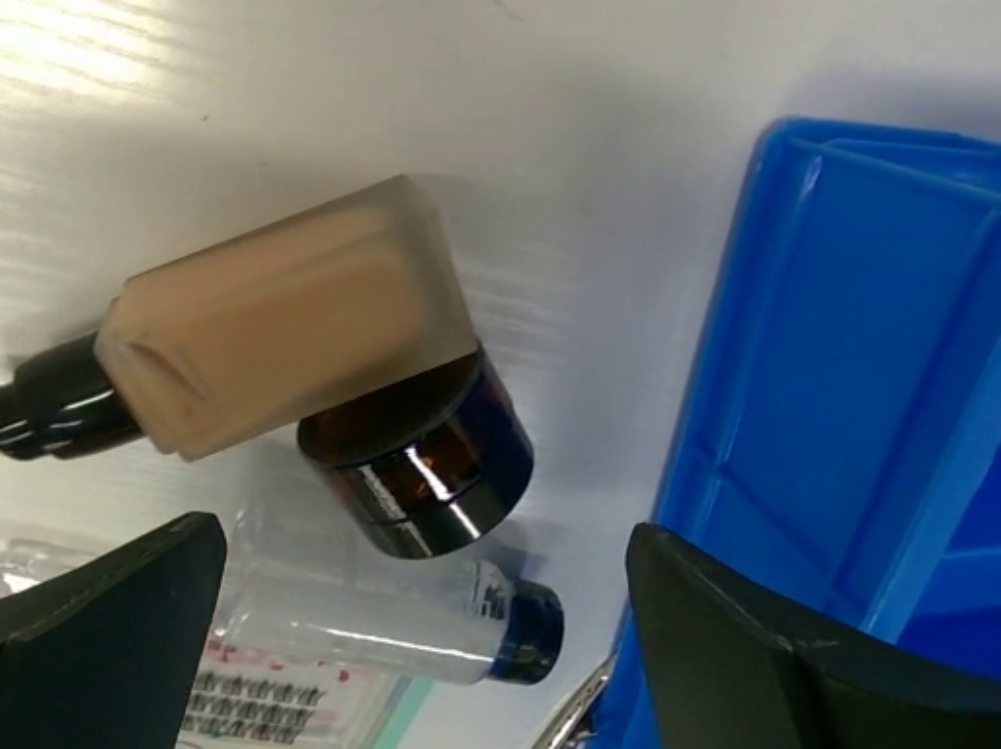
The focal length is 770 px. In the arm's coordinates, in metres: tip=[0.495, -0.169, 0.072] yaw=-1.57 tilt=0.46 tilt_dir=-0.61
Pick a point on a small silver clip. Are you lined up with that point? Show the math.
Small silver clip: pixel (570, 728)
Spot straight below the gripper: (408, 506)
Offset right in the picture ≈ 0.065 m
Offset up in the picture ≈ -0.133 m
Picture right, in the arm's axes = (cos(yaw), sin(yaw)) = (cos(-1.57), sin(-1.57)) = (0.001, -1.000)
Picture up, in the arm's axes = (-sin(yaw), cos(yaw)) = (1.000, 0.001)
Move = offset right × picture right + offset up × picture up = 0.065 × (0.001, -1.000) + (-0.133) × (1.000, 0.001) = (-0.133, -0.065) m
Target = tip + move = (0.495, -0.169) + (-0.133, -0.065) = (0.362, -0.234) m
Distance to move = √((-0.133)² + (-0.065)²) = 0.148 m
Lined up (within 0.02 m)? 0.148 ≥ 0.02, so no
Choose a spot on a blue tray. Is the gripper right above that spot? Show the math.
Blue tray: pixel (873, 455)
Spot straight below the gripper: (408, 506)
Offset right in the picture ≈ 0.089 m
Offset up in the picture ≈ 0.013 m
Picture right, in the arm's axes = (cos(yaw), sin(yaw)) = (cos(-1.57), sin(-1.57)) = (0.001, -1.000)
Picture up, in the arm's axes = (-sin(yaw), cos(yaw)) = (1.000, 0.001)
Move = offset right × picture right + offset up × picture up = 0.089 × (0.001, -1.000) + 0.013 × (1.000, 0.001) = (0.013, -0.089) m
Target = tip + move = (0.495, -0.169) + (0.013, -0.089) = (0.508, -0.258) m
Distance to move = √(0.013² + (-0.089)²) = 0.090 m
Lined up (within 0.02 m)? 0.090 ≥ 0.02, so no
